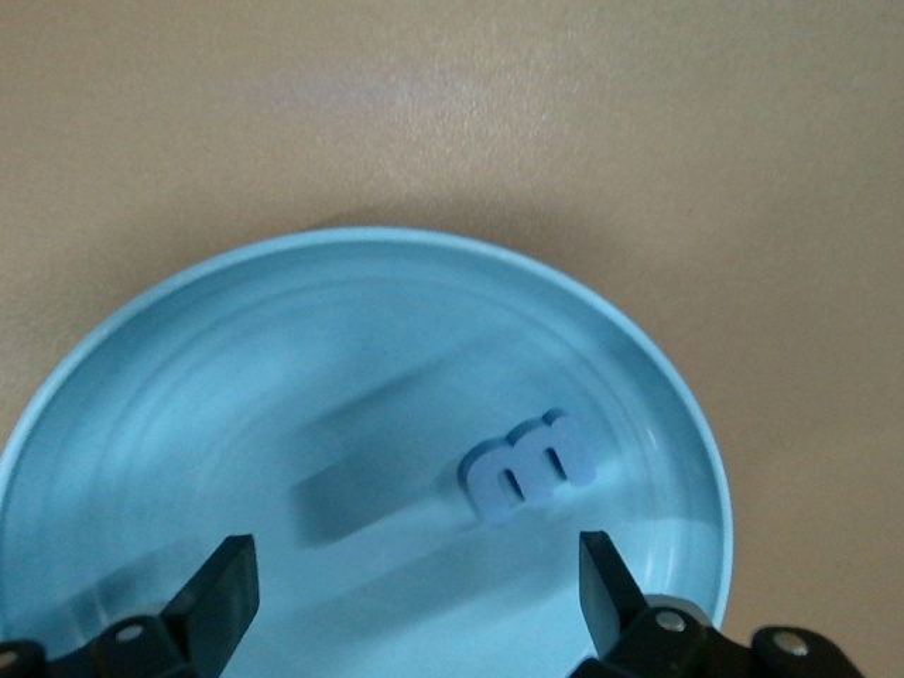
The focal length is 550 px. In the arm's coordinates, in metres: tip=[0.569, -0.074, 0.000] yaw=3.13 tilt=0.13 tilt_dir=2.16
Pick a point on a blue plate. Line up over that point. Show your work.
Blue plate: pixel (297, 394)
Where the gripper would land: (418, 537)
Offset right in the image ≈ -0.033 m
Offset up in the image ≈ 0.047 m
Image right, in the arm's axes = (cos(yaw), sin(yaw)) = (cos(3.13), sin(3.13)) = (-1.000, 0.012)
Image up, in the arm's axes = (-sin(yaw), cos(yaw)) = (-0.012, -1.000)
Move = offset right × image right + offset up × image up = -0.033 × (-1.000, 0.012) + 0.047 × (-0.012, -1.000) = (0.032, -0.047) m
New position = tip + move = (0.569, -0.074) + (0.032, -0.047) = (0.601, -0.121) m
Length of the move = √(0.032² + (-0.047)²) = 0.057 m
Lined up already (within 0.02 m)? 0.057 ≥ 0.02, so no
